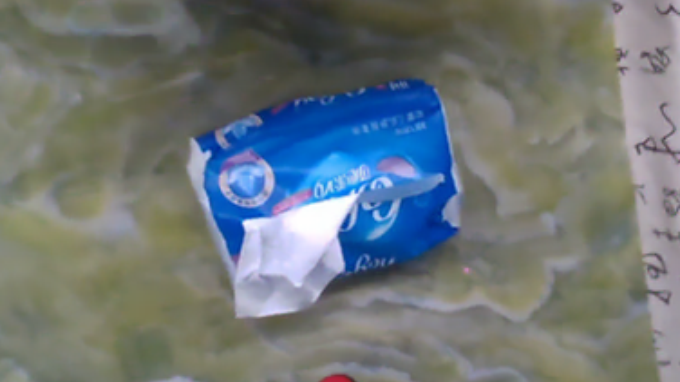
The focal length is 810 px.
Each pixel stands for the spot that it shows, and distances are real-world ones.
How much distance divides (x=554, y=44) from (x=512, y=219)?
0.114m

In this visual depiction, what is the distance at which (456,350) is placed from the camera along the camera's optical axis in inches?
21.49

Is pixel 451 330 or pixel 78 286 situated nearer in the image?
pixel 78 286

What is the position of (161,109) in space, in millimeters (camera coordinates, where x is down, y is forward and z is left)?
(-46, 470, 101)

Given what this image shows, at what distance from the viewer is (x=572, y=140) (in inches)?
20.56

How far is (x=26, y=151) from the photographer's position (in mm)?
463

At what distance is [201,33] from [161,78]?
0.034 m

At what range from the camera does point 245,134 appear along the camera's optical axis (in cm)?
46.0

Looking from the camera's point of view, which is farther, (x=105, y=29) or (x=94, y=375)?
(x=94, y=375)

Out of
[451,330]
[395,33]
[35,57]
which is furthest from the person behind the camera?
[451,330]

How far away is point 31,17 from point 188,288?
7.00 inches

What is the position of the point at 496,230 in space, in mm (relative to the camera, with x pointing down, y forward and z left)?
(26, 529, -102)

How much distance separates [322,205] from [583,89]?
189mm

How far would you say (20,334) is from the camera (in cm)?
48.9

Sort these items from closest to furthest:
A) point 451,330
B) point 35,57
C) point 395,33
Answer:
point 35,57, point 395,33, point 451,330

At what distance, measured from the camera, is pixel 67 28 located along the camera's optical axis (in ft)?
1.477

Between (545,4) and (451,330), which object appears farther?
(451,330)

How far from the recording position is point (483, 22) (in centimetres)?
49.1

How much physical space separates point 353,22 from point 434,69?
58 mm

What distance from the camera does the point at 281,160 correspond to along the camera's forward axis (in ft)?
1.496

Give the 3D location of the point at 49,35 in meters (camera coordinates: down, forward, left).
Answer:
(-0.084, 0.449, 0.157)

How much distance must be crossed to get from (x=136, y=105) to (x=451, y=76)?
7.33 inches

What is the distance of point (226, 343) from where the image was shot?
1.690 feet
